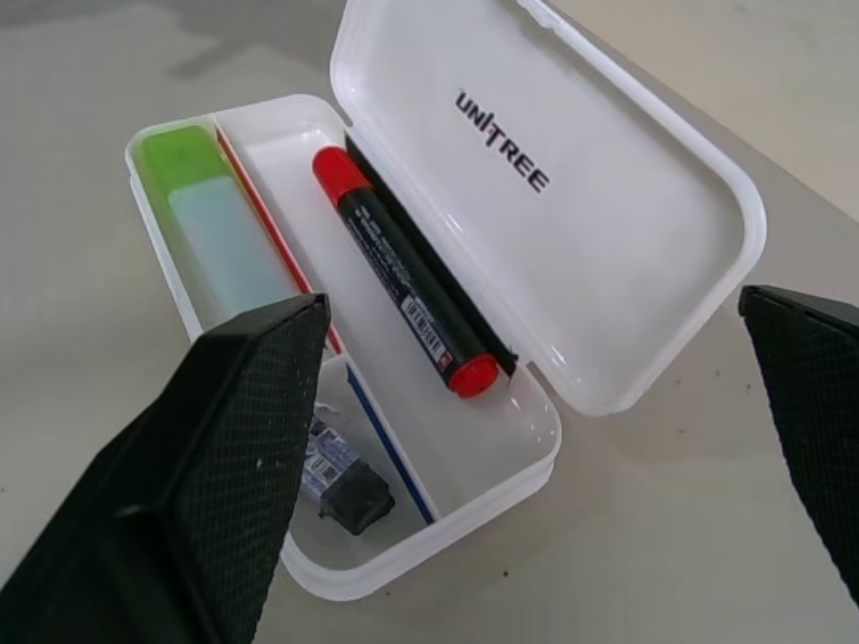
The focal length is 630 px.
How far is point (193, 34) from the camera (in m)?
0.35
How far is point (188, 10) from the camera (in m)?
0.36
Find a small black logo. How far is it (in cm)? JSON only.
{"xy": [484, 121], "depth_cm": 21.6}
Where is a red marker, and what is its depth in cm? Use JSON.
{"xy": [455, 352], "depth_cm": 20.1}
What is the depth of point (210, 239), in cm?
23.9
